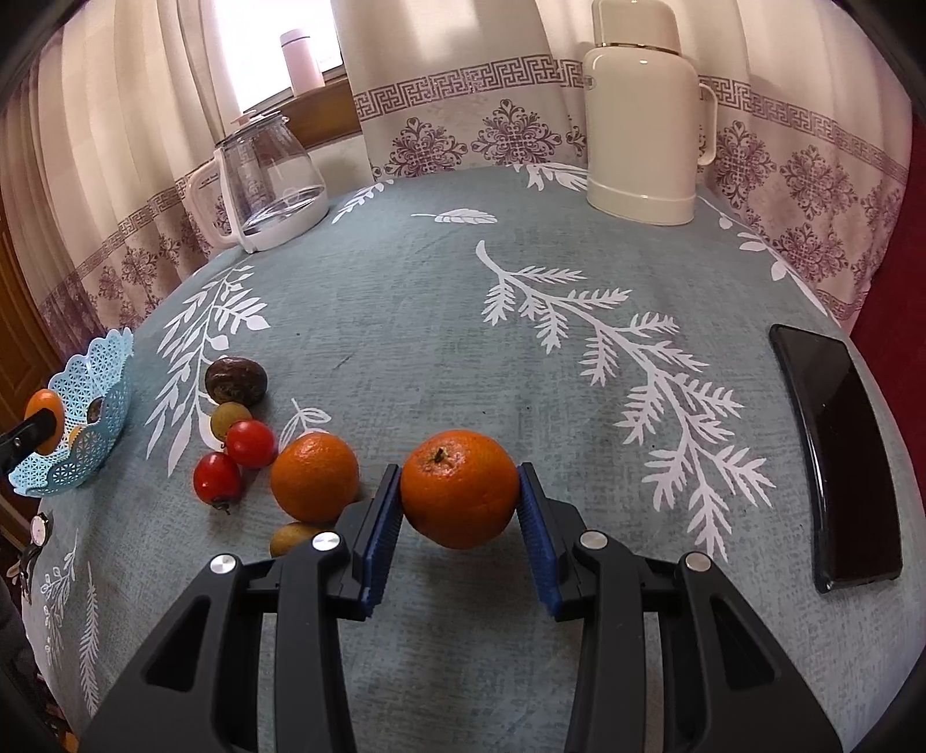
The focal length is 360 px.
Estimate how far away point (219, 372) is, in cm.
17.9
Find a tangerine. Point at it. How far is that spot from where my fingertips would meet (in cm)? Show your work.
Where the fingertips would meet: at (462, 480), depth ~ 12.9 cm
Tangerine: at (460, 490), depth ~ 9.9 cm
Forward = object depth - fingertip depth = 9.9 - 12.9 = -3.0 cm
Right of the fingertips ~ -0.1 cm
Down from the fingertips ~ -0.5 cm
Straight-line distance = sqrt(forward**2 + right**2 + down**2) = sqrt((-3.0)**2 + (-0.1)**2 + (-0.5)**2) = 3.0 cm
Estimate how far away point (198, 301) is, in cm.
34.8
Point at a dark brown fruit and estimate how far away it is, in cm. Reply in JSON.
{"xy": [235, 380], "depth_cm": 18.2}
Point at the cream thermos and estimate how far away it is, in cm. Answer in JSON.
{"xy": [643, 116], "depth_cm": 22.4}
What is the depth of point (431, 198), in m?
0.403
